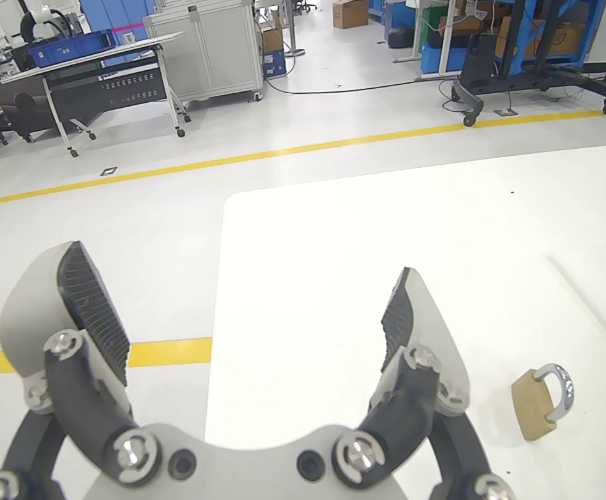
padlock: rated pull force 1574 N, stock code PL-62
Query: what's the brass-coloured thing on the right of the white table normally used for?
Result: It's a padlock, used to lock things like doors, lockers or gates shut.
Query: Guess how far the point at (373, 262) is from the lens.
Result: 39cm
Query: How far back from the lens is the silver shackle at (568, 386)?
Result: 22cm
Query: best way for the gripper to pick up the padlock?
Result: Close the fingers on the flat sides of the body with a firm grip, since smooth metal can slip.
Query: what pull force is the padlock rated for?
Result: 1574 N
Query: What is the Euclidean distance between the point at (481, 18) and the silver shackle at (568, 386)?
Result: 330cm
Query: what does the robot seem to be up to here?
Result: It looks like the open gripper is over the table to pick up the padlock, though it hasn't grasped anything yet.
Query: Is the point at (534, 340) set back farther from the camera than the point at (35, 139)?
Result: No
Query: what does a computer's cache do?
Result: It keeps recently or often used data close at hand so it can be read faster.
